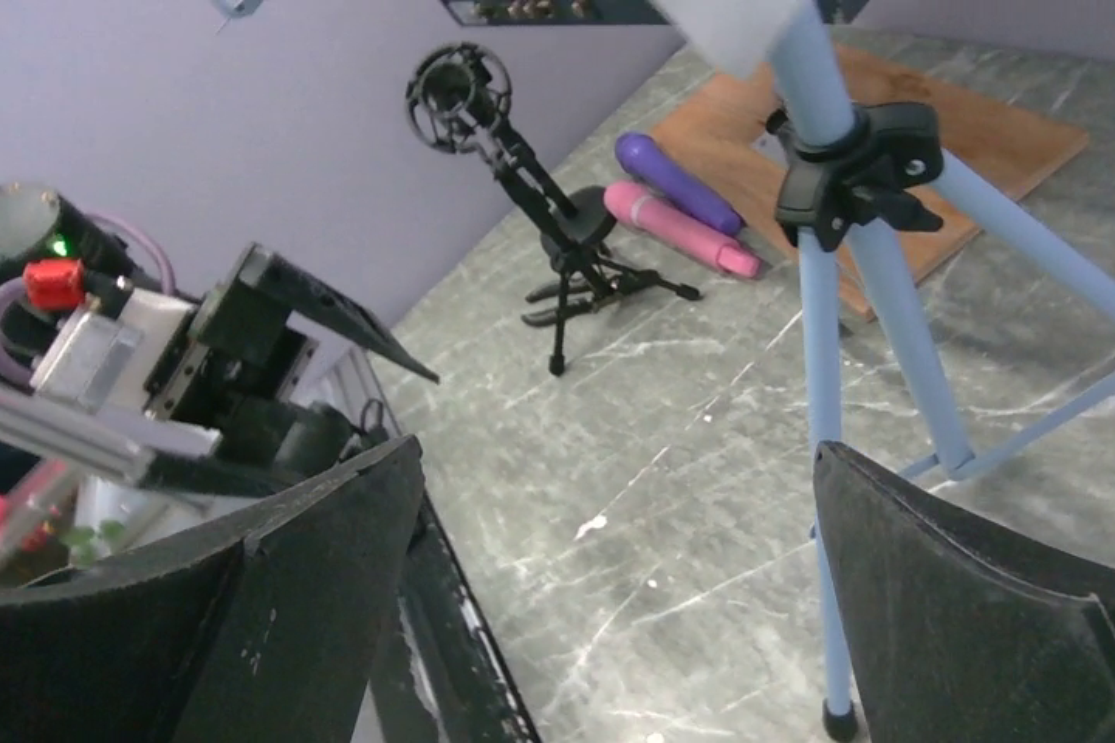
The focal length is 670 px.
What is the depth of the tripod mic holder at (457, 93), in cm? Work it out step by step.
Real span ≈ 27.7 cm
Edges: (461, 43), (609, 304)
Apparent span = √((609 - 461)² + (304 - 43)²) = 300 px
Distance from the camera = focal length × real span / apparent span = 670 × 27.7 / 300 = 61.9 cm
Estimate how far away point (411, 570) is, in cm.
64.8
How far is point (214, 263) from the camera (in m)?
0.798
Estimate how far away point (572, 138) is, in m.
0.959
